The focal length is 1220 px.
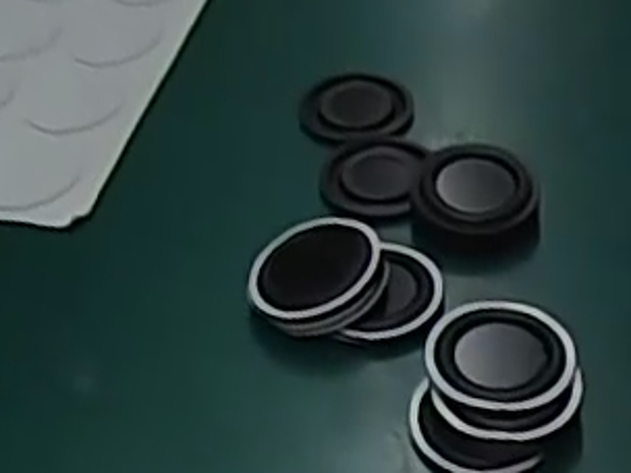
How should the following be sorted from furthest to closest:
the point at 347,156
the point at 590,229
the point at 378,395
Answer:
1. the point at 347,156
2. the point at 590,229
3. the point at 378,395

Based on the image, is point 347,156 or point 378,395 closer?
point 378,395

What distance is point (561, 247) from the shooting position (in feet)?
1.185

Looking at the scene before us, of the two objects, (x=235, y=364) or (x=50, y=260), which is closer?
(x=235, y=364)

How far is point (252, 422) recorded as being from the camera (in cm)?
33.1

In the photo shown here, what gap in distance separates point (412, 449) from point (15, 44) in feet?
0.799

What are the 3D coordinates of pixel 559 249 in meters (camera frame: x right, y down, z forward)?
(0.073, 0.004, 0.361)

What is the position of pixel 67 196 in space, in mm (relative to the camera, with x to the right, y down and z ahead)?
(-80, -13, 401)

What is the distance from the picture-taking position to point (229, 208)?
1.291ft

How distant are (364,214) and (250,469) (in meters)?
0.100

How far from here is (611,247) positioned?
1.191ft

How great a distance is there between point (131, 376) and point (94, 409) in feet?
0.049

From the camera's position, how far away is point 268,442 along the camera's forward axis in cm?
32.6

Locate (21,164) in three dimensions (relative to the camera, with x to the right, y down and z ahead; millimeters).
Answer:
(-97, -24, 415)

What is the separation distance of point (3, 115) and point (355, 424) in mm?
190

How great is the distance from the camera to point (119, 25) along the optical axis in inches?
18.84

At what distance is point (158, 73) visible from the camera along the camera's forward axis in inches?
17.77

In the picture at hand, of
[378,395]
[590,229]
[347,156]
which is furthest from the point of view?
[347,156]

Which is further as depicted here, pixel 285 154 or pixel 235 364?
pixel 285 154

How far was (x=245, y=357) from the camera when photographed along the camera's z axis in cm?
34.9

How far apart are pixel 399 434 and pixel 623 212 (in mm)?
106

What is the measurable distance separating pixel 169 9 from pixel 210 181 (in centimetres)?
10.5

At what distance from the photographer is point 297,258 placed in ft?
1.172
